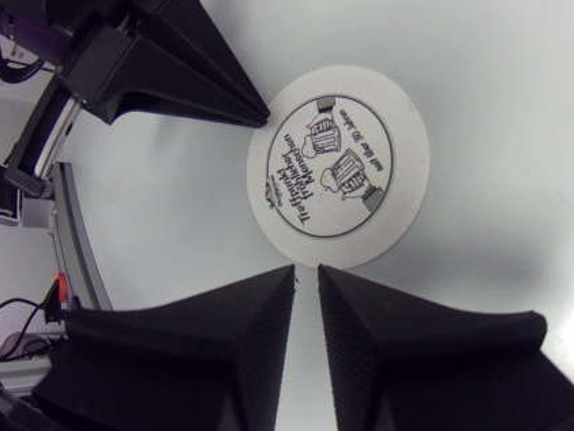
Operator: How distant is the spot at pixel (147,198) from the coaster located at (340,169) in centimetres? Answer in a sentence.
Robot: distance from the coaster located at (340,169) to the spot at pixel (147,198) is roughly 18.4 centimeters
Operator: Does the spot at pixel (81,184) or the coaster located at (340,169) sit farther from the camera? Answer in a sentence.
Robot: Comparing how far the spot at pixel (81,184) and the coaster located at (340,169) are from the camera, the farther is the spot at pixel (81,184).
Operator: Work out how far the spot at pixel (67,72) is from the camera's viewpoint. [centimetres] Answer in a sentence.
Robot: In camera coordinates, the spot at pixel (67,72) has a depth of 9.2 centimeters.
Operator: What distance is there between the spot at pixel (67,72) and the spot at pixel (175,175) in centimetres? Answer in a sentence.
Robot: The distance separating the spot at pixel (67,72) and the spot at pixel (175,175) is roughly 13.7 centimeters.
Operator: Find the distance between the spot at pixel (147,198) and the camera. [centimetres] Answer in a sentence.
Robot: From where the picture was taken, the spot at pixel (147,198) is about 25.3 centimeters away.
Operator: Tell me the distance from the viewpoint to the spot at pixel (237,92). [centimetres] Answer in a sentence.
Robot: From the lens, the spot at pixel (237,92) is about 13.7 centimeters away.
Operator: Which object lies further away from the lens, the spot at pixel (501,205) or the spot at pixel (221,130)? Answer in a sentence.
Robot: For the spot at pixel (501,205) versus the spot at pixel (221,130), the deeper object is the spot at pixel (221,130).
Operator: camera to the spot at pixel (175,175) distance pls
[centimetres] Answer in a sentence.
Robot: The spot at pixel (175,175) has a depth from the camera of 22.6 centimeters.
